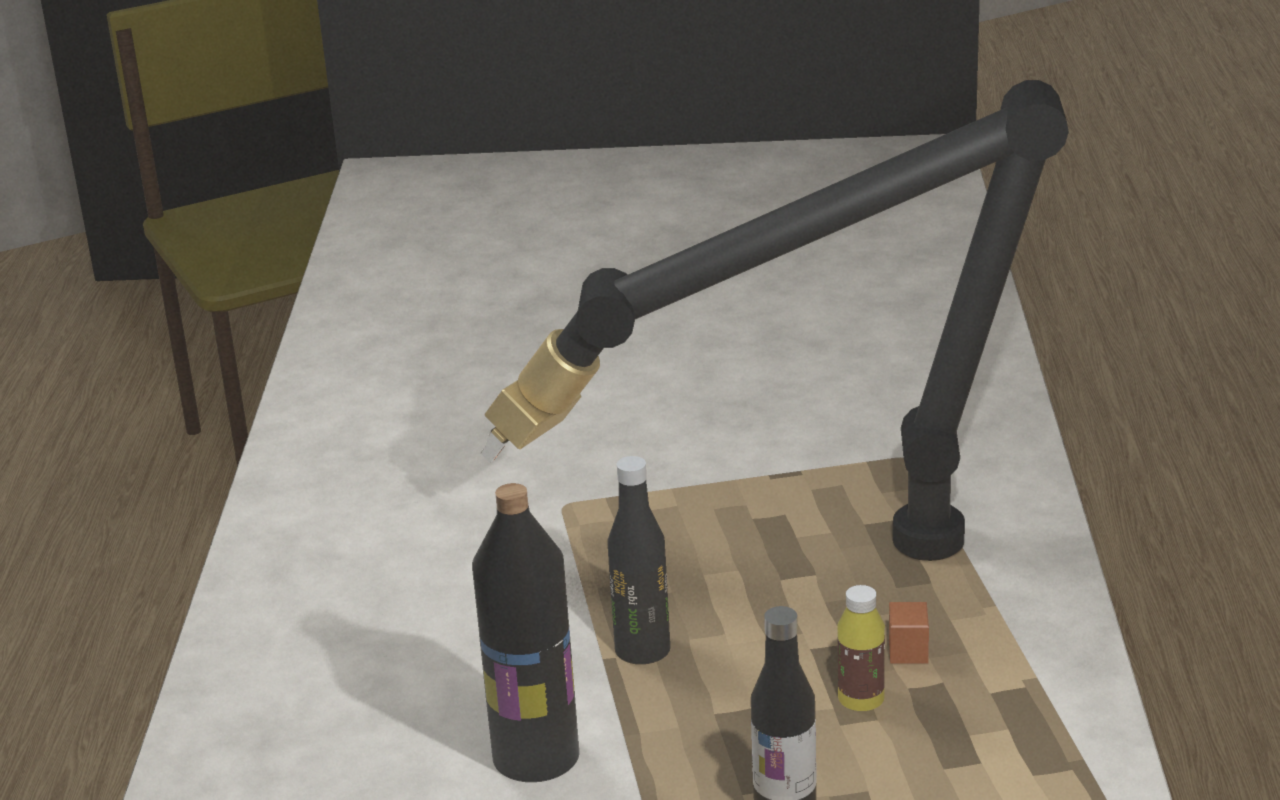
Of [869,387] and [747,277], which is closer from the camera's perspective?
[869,387]

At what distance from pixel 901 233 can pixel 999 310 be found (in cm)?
28.3

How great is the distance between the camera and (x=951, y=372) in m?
2.335

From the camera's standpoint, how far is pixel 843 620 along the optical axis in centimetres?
217.4

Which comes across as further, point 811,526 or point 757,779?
point 811,526

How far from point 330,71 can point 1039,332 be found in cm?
163.8

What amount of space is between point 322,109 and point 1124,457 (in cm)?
184.5

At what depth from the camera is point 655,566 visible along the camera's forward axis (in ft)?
7.358

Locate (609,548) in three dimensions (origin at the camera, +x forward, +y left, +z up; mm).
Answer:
(2245, 32, -154)

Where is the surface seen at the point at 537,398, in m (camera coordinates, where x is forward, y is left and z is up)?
(2.347, 0.111, 0.002)

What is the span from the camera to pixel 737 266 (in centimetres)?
225.5

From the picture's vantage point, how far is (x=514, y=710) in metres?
2.095

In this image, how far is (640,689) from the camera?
2257 millimetres

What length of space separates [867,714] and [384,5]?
65.88 inches

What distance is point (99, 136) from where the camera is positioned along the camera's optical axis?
183.07 inches

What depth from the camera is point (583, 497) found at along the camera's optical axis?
102.26 inches

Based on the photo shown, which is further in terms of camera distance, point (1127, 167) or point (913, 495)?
point (1127, 167)
